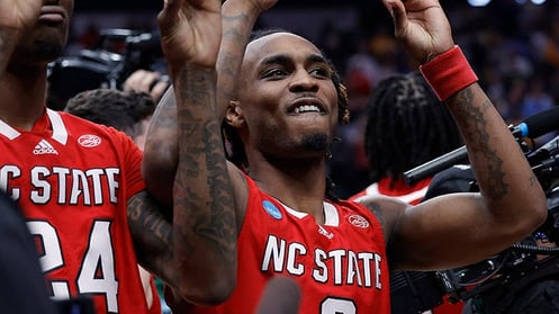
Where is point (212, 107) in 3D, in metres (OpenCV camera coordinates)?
(-0.16, -0.12, 2.58)

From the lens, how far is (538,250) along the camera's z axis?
10.2 feet

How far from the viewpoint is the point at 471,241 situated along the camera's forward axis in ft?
9.94

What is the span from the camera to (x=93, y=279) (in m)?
2.69

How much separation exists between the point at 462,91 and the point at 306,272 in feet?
2.23

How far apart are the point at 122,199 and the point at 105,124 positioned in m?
1.09

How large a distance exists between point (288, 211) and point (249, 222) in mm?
210

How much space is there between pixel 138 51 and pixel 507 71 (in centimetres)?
1122

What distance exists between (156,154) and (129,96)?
4.37 ft

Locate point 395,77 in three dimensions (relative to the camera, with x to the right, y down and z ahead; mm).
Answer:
(492, -339, 4480)

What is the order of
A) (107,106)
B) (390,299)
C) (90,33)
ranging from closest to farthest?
(390,299)
(107,106)
(90,33)

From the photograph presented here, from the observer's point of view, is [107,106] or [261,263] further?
[107,106]

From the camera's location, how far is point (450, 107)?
9.90ft

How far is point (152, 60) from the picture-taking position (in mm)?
4644

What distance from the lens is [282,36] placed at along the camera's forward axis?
3235 millimetres

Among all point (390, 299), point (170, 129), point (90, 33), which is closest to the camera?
point (170, 129)

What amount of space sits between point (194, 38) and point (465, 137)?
0.89 m

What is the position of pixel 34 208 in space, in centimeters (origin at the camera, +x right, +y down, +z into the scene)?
(-61, 13, 269)

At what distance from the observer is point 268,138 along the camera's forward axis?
3.11m

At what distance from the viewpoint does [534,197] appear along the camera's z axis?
118 inches

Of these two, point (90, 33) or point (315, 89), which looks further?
point (90, 33)

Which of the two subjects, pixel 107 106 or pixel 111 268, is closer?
pixel 111 268

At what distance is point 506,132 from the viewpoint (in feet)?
9.83
